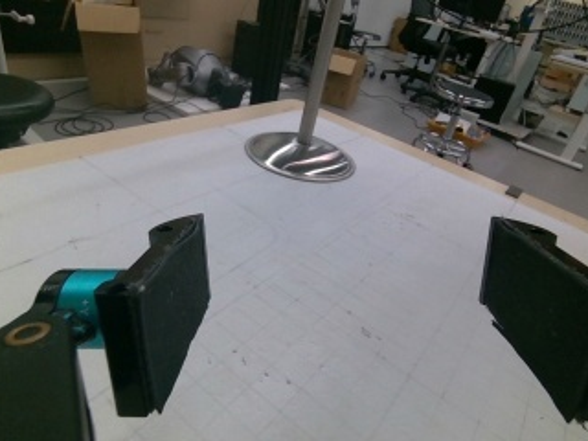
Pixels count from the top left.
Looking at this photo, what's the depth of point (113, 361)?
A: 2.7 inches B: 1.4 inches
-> A: 2.7 inches
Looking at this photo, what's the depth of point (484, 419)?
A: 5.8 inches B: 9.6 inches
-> B: 9.6 inches
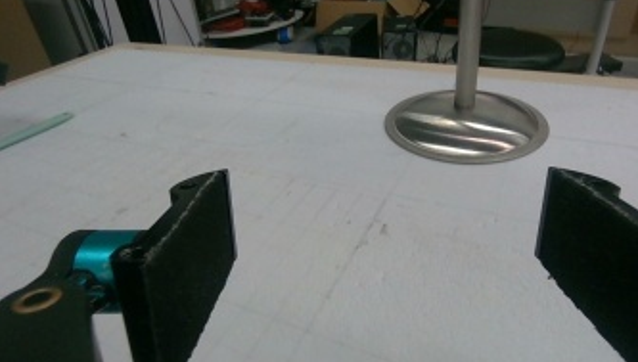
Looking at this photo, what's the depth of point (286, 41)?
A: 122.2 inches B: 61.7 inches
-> A: 122.2 inches
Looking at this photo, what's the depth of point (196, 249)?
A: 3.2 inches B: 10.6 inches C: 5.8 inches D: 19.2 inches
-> A: 3.2 inches
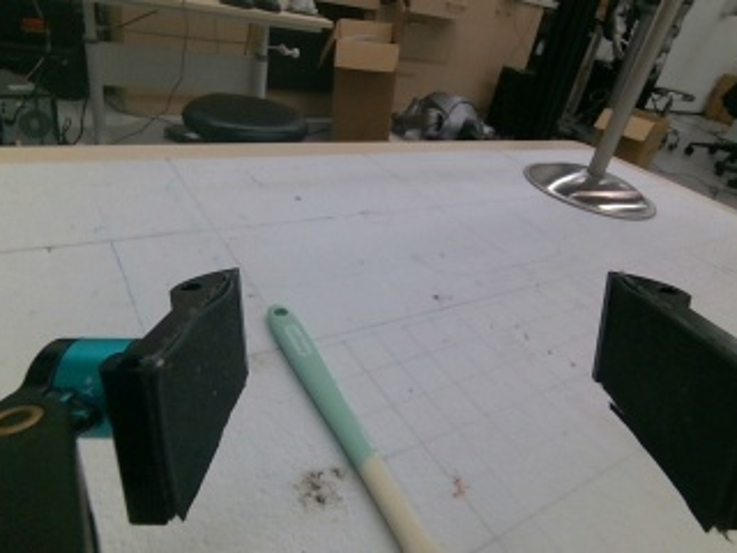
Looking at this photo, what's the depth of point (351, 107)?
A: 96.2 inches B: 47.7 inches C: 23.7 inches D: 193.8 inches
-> A: 96.2 inches
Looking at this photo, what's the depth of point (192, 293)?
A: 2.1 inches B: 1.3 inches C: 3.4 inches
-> C: 3.4 inches
